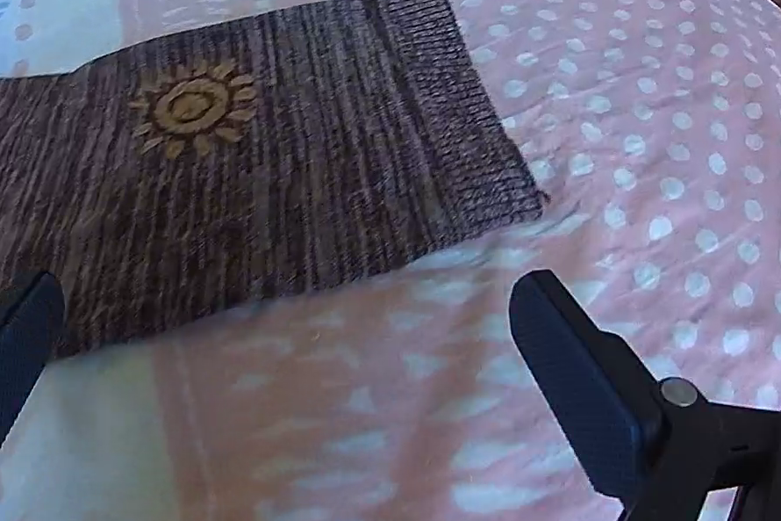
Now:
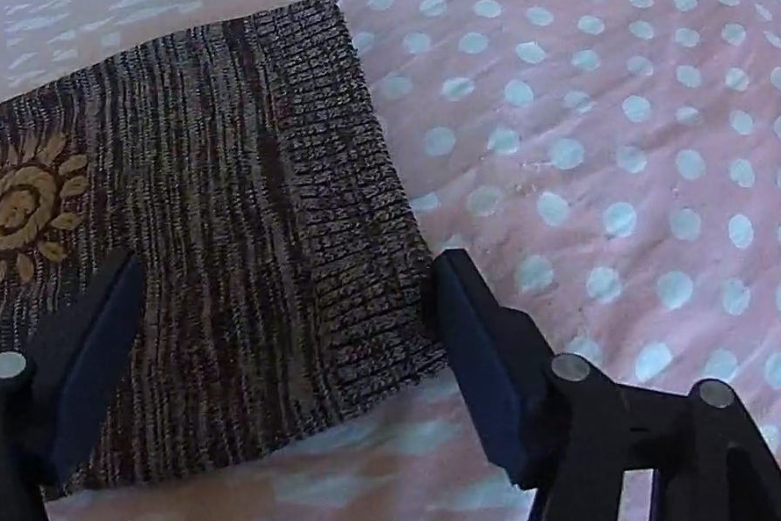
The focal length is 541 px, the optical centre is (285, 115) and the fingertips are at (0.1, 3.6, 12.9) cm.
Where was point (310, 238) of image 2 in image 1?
[434, 131]
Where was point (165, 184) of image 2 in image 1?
[322, 96]
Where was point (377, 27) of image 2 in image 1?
[471, 18]
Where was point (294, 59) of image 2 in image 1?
[416, 28]
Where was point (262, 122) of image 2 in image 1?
[394, 64]
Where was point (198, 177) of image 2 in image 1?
[349, 93]
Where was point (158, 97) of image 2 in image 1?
[311, 42]
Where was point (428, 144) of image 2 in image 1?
[508, 89]
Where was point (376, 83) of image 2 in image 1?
[472, 51]
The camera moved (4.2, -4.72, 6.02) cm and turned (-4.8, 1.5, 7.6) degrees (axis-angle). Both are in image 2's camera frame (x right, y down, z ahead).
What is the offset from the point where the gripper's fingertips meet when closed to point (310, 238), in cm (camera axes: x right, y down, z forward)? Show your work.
Same point in image 1: (434, 131)
Lens distortion: small
Corrected for the turn = (434, 131) rotated by (4.8, -1.5, -7.6) degrees = (417, 67)
Parallax in y = 67 − 238 = -171 px
Pixels from centre = 67 − 115 = -48 px
Depth = (focal length × move down − pixels from centre × move ahead) / parallax = (541 × (-4.72) − (-48) × 6.02) / (-171) = (-2553.52 − (-288.96)) / (-171) = -2264.56 / (-171) = 13.2 cm
Right of the camera = (x − centre x) × depth / focal length = (310 − 285) × 13.2 / 541 = 0.6 cm
Down from the camera = (y − centre y) × depth / focal length = (238 − 115) × 13.2 / 541 = 3.0 cm
From the fingertips = (right, down, depth) − fingertips = (0.6, 3.0, 13.2) − (0.1, 3.6, 12.9) = (0.5, -0.6, 0.3) cm
Between the fingers? yes
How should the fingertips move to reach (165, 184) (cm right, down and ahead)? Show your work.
Same point in image 1: (322, 96)
Lens distortion: small
Corrected for the turn = (322, 96) rotated by (4.8, -1.5, -7.6) degrees = (302, 47)
Parallax in x = 302 − 165 = 137 px
Pixels from centre = 302 − 285 = 17 px
Depth = (focal length × move right − pixels from centre × move ahead) / parallax = (541 × 4.2 − 17 × 6.02) / 137 = (2272.2 − 102.34) / 137 = 2169.86 / 137 = 15.8 cm
Right of the camera = (x − centre x) × depth / focal length = (165 − 285) × 15.8 / 541 = -3.5 cm
Down from the camera = (y − centre y) × depth / focal length = (184 − 115) × 15.8 / 541 = 2.0 cm
From the fingertips = (right, down, depth) − fingertips = (-3.5, 2.0, 15.8) − (0.1, 3.6, 12.9) = (-3.6, -1.6, 2.9) cm
Between the fingers? no
